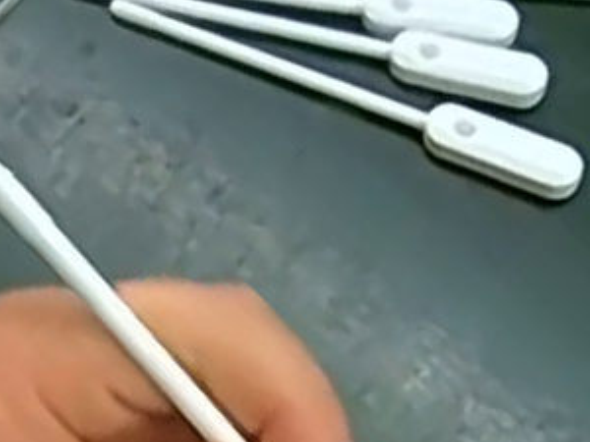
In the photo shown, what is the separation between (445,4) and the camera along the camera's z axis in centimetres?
41.4

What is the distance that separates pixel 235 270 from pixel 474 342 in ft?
0.223

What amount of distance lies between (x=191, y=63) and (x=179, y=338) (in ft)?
0.629

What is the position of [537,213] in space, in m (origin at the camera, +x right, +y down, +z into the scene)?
(0.068, -0.002, 0.395)

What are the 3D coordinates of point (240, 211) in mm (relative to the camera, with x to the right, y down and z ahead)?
(-15, -3, 392)

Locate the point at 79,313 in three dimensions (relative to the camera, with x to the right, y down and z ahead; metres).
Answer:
(-0.036, 0.016, 0.236)

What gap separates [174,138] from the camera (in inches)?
15.80

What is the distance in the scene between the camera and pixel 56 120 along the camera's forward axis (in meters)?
0.405

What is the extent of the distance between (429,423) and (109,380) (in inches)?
5.87

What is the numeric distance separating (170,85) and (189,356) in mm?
189

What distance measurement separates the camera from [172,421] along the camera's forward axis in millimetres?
243

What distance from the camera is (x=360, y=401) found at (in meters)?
0.368

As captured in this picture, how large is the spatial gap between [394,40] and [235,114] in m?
0.051

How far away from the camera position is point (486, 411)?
1.210 ft

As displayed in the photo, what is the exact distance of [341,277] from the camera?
385 millimetres

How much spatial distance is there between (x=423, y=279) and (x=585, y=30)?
9.3 centimetres

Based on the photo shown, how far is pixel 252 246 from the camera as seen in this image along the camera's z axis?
387 mm

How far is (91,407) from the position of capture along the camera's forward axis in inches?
9.28
